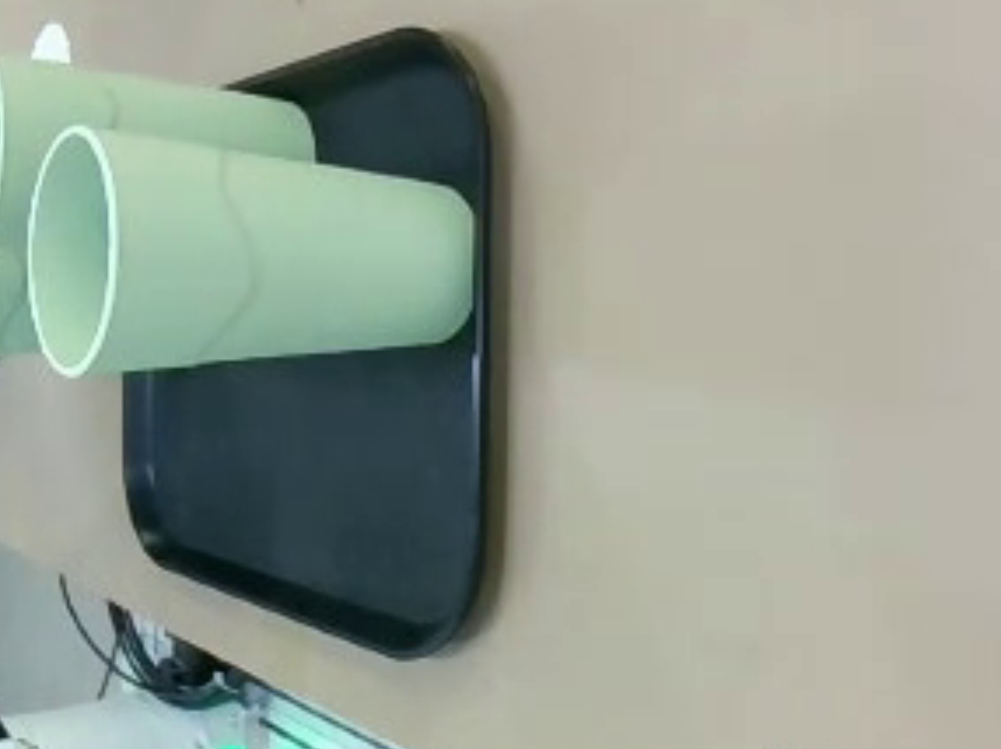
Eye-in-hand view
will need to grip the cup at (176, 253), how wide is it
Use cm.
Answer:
7.1 cm
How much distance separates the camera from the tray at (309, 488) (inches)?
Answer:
24.1 in
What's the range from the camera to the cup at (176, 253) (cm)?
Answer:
40.8 cm
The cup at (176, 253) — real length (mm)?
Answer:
170 mm
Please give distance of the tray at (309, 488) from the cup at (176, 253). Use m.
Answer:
0.223 m
